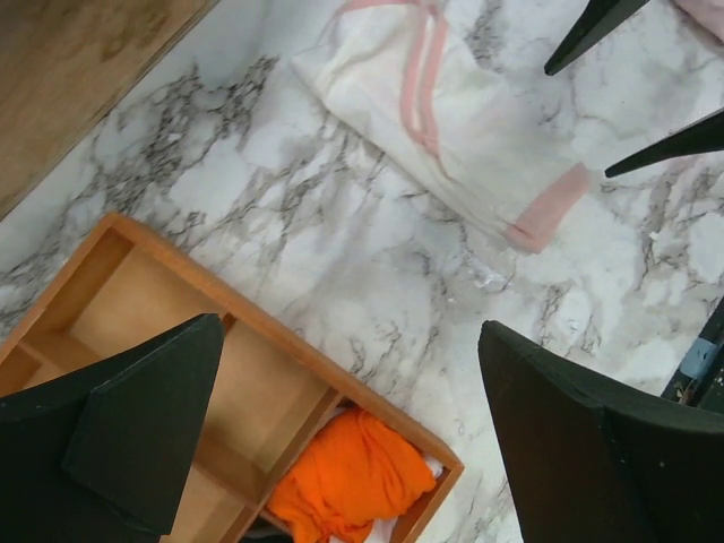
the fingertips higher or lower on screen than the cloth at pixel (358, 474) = higher
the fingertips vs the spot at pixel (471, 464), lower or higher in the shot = higher
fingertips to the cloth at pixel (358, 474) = 15.1 centimetres
